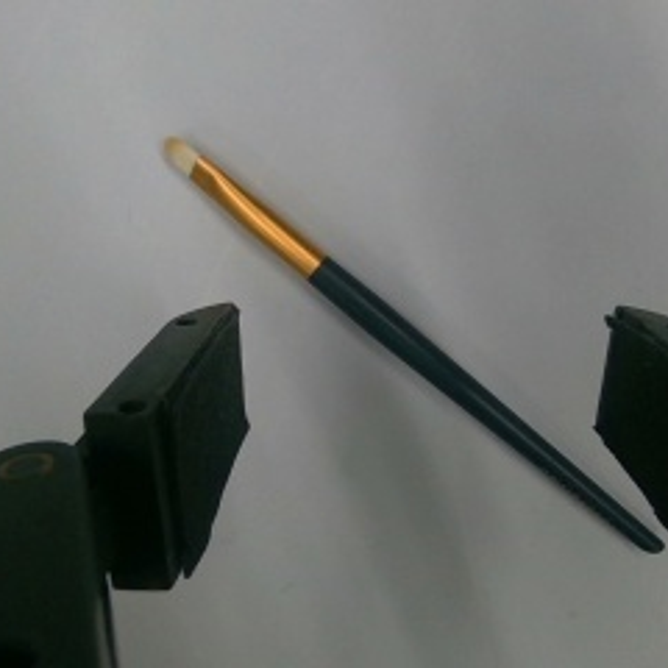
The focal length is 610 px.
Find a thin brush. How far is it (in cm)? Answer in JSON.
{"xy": [399, 338], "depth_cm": 13.9}
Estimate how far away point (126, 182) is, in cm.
13.7
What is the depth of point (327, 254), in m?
0.142
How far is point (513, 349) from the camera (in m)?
0.148
